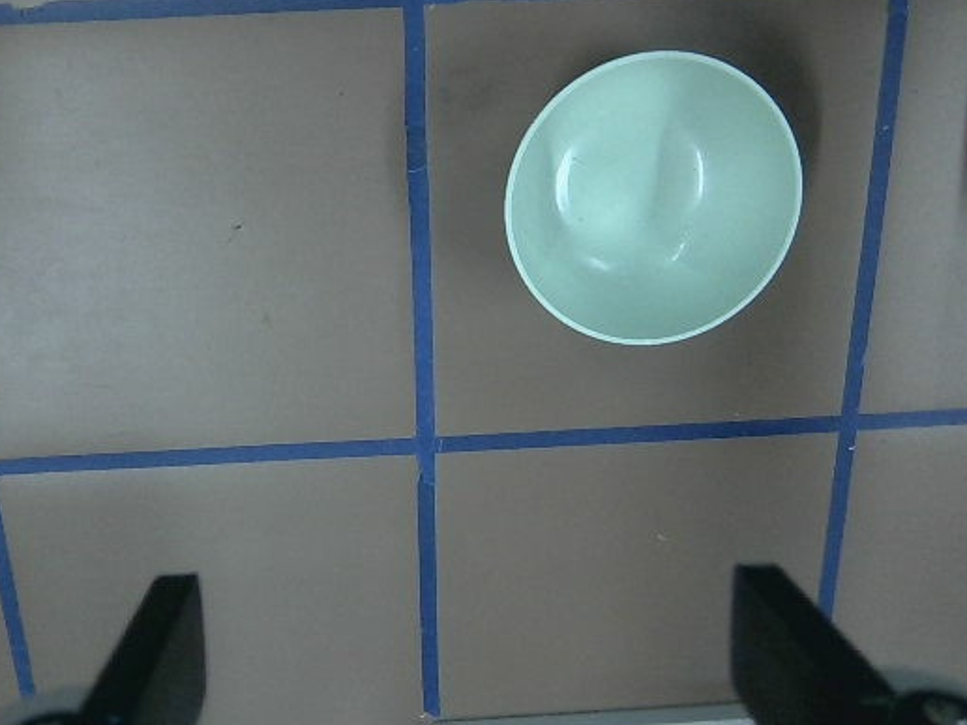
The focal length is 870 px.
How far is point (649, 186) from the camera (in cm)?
43.8
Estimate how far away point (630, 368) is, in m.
0.475
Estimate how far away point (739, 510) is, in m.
0.503
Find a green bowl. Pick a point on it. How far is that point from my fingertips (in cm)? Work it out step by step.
Where the fingertips would meet: pixel (461, 589), depth ≈ 16.0 cm
Green bowl: pixel (653, 190), depth ≈ 43.8 cm
Ahead = object depth - fingertip depth = 43.8 - 16.0 = 27.8 cm
Right of the fingertips ≈ 11.7 cm
Down from the fingertips ≈ -10.1 cm
Total distance = √(ahead² + right² + down²) = √(27.8² + 11.7² + (-10.1)²) = 31.8 cm
